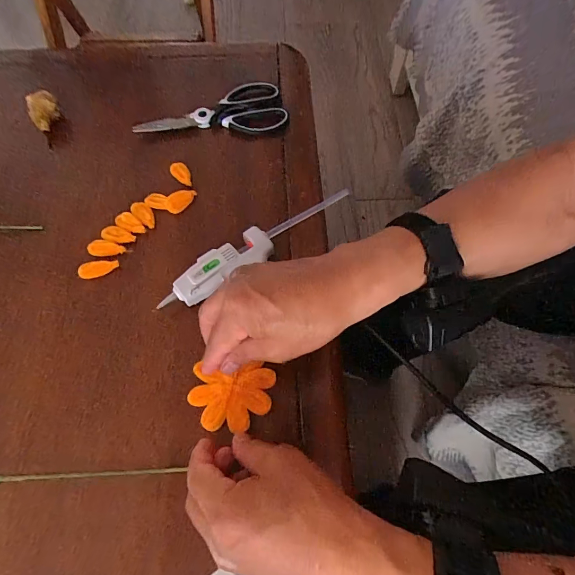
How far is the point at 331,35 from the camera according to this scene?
1.033m

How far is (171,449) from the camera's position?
32.4 centimetres

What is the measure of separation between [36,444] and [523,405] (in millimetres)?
558

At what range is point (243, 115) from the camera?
480 mm

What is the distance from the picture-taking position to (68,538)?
0.985ft

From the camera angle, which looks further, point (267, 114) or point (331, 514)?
point (267, 114)

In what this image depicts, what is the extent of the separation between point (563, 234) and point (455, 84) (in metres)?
0.448

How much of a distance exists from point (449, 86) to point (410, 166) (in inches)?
6.49

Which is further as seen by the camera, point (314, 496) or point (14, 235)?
point (14, 235)

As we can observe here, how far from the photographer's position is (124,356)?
371mm

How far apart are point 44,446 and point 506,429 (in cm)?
56.0

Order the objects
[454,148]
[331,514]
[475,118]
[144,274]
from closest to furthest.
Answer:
[331,514], [144,274], [475,118], [454,148]

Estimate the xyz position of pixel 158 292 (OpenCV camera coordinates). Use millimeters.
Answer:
(-137, 5, 383)

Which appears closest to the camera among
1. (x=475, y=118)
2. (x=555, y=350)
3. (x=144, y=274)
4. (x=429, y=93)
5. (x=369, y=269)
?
(x=369, y=269)

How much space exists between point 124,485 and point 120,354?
122 millimetres

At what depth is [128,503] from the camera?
12.14 inches

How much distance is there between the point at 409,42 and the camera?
0.923 meters

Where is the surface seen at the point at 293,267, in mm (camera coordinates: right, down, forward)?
(5, -15, 276)

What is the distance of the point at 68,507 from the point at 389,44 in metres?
1.098

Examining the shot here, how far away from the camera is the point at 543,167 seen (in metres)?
0.268

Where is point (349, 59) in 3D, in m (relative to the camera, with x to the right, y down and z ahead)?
(0.176, -0.651, 1.036)

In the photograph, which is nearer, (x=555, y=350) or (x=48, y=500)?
(x=48, y=500)

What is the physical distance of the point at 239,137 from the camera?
48.6 centimetres
